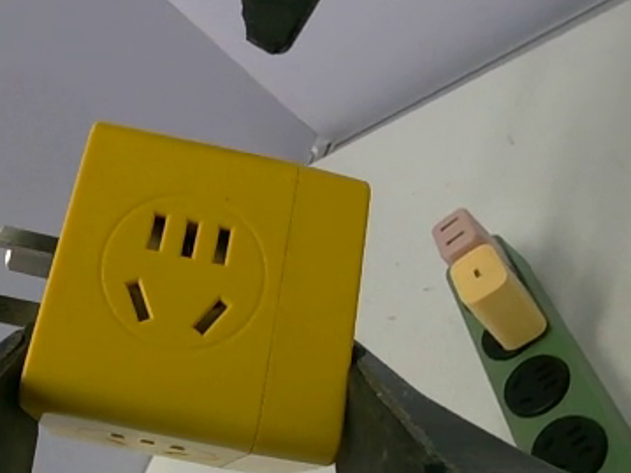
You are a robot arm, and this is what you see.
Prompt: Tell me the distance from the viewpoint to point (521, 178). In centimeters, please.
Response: 55.2 cm.

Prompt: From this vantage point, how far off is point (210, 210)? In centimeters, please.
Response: 13.0 cm.

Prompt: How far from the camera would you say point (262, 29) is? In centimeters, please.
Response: 23.4 cm.

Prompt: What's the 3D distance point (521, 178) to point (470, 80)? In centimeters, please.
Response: 23.9 cm.

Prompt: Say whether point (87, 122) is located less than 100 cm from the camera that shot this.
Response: Yep.

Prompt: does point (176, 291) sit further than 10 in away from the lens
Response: Nope.

